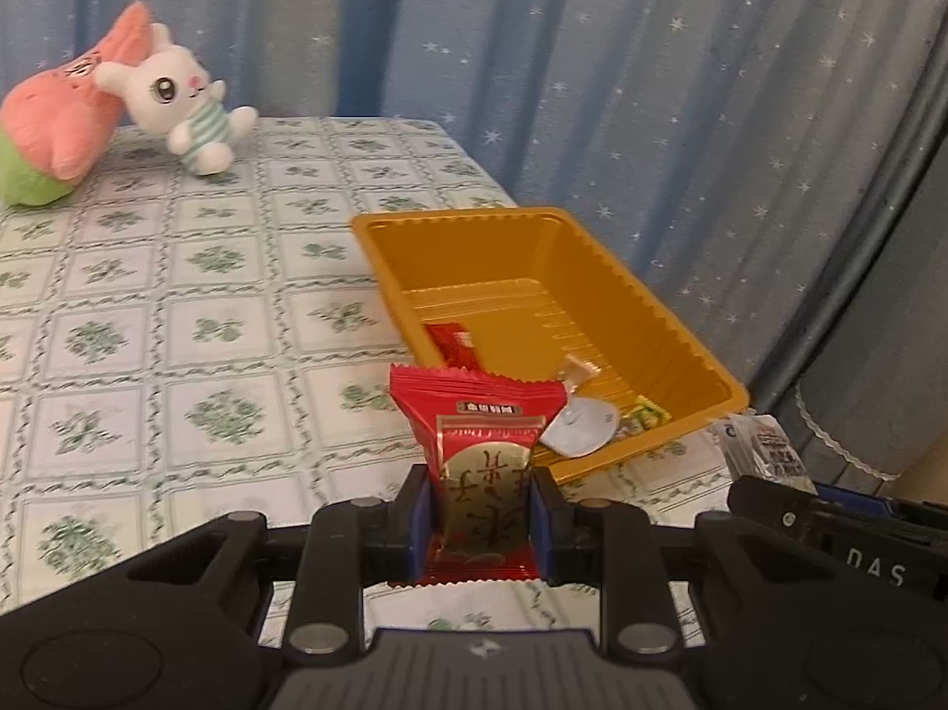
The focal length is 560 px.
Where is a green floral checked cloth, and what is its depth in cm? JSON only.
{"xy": [154, 353], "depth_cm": 35.3}
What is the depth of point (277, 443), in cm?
32.9
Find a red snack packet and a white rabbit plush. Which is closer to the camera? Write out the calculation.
Red snack packet: at (475, 424), depth ~ 13.9 cm
White rabbit plush: at (170, 95), depth ~ 46.7 cm
Comparison: 13.9 < 46.7
Answer: red snack packet
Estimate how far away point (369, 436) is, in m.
0.350
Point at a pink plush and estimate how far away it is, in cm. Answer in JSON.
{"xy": [54, 126], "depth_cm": 38.7}
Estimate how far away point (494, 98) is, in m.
0.876
